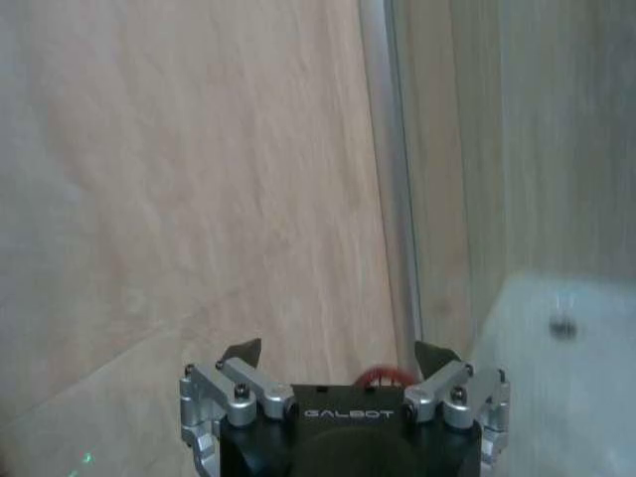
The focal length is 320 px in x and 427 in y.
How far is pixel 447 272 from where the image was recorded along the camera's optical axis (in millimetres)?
775

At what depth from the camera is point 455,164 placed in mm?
814

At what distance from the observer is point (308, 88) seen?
43.2 centimetres

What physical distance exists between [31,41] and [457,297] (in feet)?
2.777

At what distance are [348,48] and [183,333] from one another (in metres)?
0.375

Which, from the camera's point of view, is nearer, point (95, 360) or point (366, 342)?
point (95, 360)

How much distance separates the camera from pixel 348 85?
19.35 inches

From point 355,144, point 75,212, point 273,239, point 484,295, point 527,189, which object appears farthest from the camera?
point 527,189

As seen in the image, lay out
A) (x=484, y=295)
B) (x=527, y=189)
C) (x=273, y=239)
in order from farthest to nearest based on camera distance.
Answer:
(x=527, y=189)
(x=484, y=295)
(x=273, y=239)

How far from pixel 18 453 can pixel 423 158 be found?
667mm

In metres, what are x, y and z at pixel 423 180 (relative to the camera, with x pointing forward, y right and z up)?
(0.682, 0.211, 0.093)

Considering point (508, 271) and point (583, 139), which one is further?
point (508, 271)

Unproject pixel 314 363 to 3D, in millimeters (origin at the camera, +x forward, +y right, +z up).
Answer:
(457, -12, -130)

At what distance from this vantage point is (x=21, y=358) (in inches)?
9.26

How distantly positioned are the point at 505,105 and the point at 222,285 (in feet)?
3.713

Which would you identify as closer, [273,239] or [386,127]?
[273,239]

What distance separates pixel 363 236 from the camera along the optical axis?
532 millimetres

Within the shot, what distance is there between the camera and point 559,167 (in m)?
1.090

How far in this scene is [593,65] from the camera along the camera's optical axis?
0.983m

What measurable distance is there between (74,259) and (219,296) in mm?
129

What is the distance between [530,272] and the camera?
1212mm

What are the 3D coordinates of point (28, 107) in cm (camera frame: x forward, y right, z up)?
(23.3, -21.2, 7.1)

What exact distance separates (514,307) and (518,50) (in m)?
0.657
